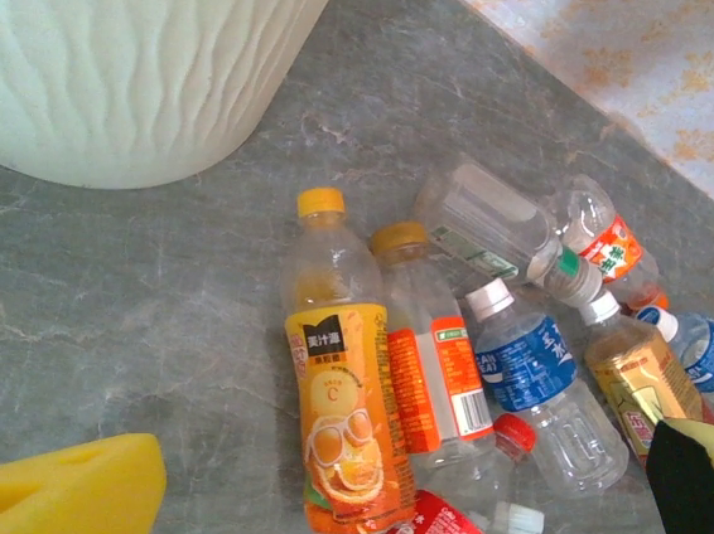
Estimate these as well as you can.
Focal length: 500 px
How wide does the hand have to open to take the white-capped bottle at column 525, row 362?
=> Looks like 5.8 cm.
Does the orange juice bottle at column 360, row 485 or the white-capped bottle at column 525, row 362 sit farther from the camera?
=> The white-capped bottle is the farther one.
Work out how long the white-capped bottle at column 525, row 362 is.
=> close to 16.1 cm
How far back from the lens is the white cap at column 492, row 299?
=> About 35.7 cm from the camera.
